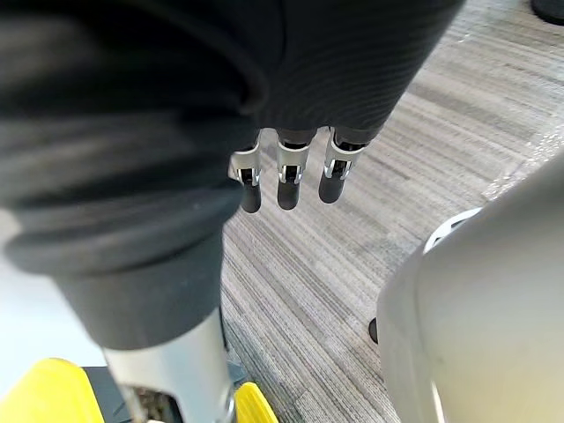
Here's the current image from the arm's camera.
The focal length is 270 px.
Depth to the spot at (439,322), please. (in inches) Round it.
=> Approx. 5 in
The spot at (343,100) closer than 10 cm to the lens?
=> Yes
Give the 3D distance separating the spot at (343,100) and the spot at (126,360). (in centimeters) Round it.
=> Approx. 8 cm
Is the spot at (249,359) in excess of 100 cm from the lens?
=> No
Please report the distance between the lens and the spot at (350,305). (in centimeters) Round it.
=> Approx. 56 cm
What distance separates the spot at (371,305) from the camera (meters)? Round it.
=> Approx. 0.54 m
